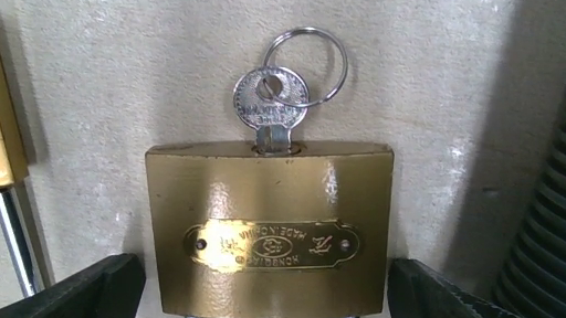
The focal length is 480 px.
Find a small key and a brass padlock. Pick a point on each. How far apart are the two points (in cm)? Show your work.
Small key: at (269, 117), depth ≈ 13.2 cm
Brass padlock: at (272, 208), depth ≈ 12.8 cm
Difference across the image ≈ 2.5 cm
Depth difference = 13.2 - 12.8 = 0.4 cm
Distance = √(difference across the image² + depth difference²) = √(2.5² + 0.4²) = 2.5 cm
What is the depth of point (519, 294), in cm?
12.7
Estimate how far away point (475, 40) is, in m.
0.130
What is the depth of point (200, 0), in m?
0.127
